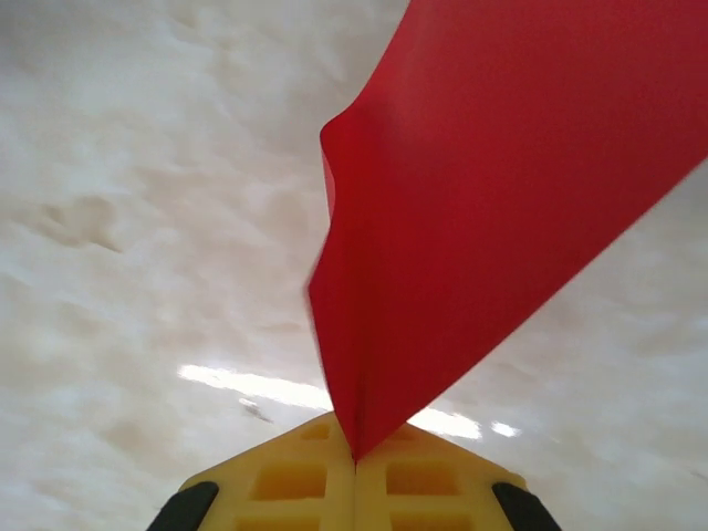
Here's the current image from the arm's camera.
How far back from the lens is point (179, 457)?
0.228 meters
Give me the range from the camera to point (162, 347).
0.219 meters
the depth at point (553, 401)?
0.190 meters
